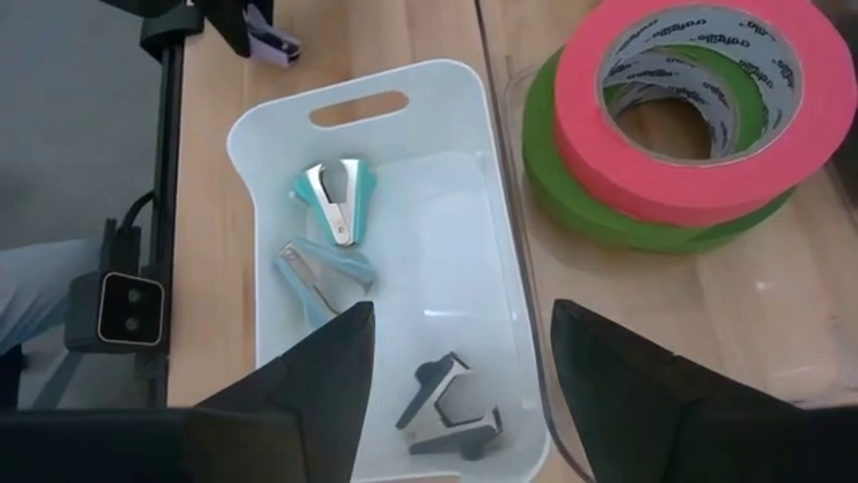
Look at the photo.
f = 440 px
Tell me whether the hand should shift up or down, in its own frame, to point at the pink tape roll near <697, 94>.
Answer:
up
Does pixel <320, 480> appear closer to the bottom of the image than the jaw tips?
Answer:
yes
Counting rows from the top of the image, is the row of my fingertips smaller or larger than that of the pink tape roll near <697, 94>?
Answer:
larger
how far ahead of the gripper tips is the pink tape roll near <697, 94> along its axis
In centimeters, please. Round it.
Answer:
15
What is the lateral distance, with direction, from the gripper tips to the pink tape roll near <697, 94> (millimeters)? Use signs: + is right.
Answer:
133
